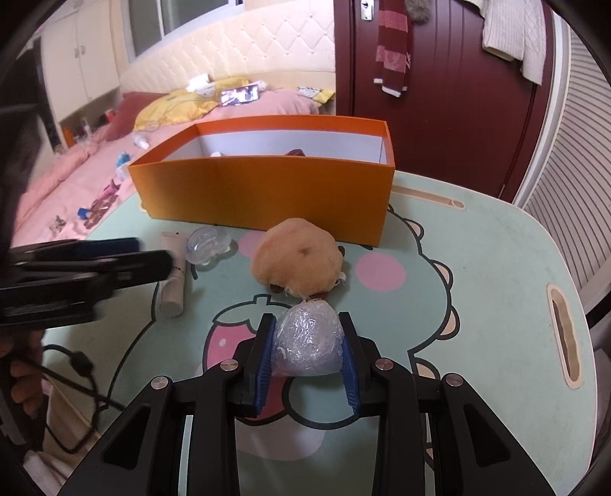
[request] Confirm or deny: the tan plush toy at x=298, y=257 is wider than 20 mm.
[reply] Yes.
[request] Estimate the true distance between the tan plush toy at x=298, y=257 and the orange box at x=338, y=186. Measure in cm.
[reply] Just about 5.3 cm.
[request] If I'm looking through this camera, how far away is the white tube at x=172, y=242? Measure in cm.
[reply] Depth: 16.8 cm.
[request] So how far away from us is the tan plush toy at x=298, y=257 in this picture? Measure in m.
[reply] The tan plush toy at x=298, y=257 sits about 0.129 m away.
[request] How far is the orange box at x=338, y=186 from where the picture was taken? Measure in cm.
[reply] Close to 14.3 cm.
